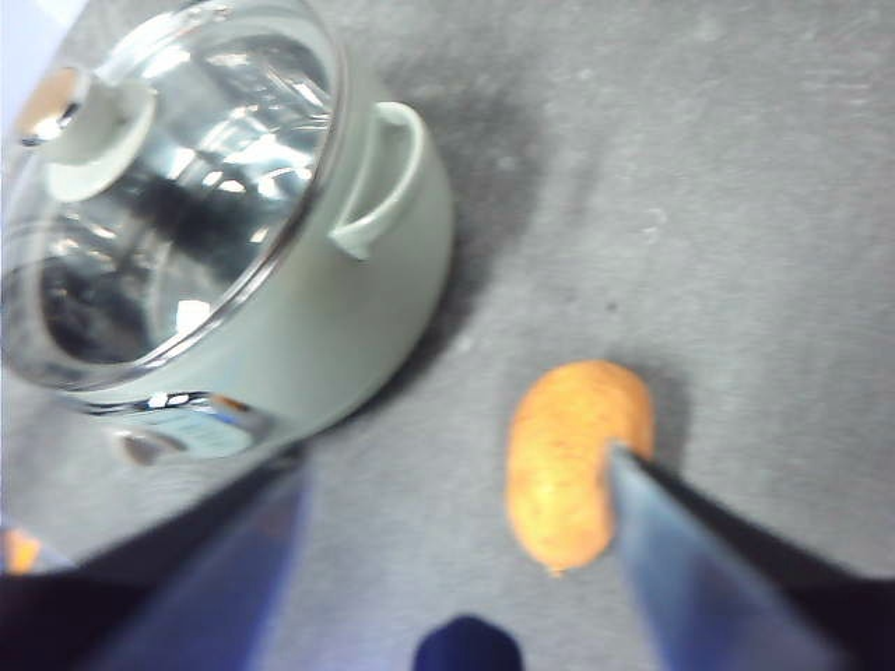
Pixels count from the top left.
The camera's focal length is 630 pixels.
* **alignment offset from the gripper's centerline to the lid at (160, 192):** left by 19.2 cm, up by 1.0 cm
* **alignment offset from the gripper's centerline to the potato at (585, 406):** right by 5.6 cm, down by 5.7 cm
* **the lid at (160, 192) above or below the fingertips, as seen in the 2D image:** above
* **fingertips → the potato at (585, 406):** 15.3 cm
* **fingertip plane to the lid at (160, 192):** 30.0 cm
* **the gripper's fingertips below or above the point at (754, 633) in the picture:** above
